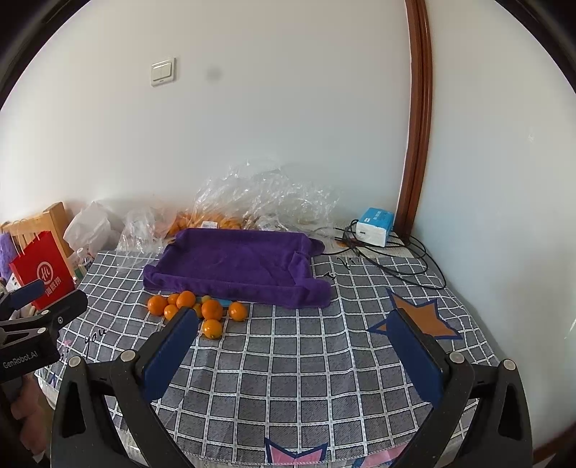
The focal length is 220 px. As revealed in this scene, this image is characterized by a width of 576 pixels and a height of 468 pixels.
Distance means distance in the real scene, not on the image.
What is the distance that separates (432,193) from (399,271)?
0.958 ft

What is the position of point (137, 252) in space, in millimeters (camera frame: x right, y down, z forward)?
(-427, 19, 506)

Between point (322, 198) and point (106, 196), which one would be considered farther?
point (106, 196)

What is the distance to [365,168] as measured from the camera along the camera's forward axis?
2.142ft

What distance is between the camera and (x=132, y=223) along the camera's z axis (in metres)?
0.532

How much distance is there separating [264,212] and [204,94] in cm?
41.4

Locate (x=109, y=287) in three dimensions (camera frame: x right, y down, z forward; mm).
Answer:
(-449, 103, 401)

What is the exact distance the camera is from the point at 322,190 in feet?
1.874

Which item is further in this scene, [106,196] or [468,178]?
[106,196]

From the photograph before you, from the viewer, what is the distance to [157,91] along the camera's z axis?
47.3cm

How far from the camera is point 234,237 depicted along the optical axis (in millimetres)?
572

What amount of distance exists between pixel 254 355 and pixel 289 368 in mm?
58

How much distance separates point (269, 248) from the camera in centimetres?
55.8

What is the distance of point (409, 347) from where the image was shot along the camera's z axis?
81 mm

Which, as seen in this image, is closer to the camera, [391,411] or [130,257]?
[391,411]

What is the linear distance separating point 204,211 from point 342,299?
47.1 cm

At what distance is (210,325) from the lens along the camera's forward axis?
332 millimetres
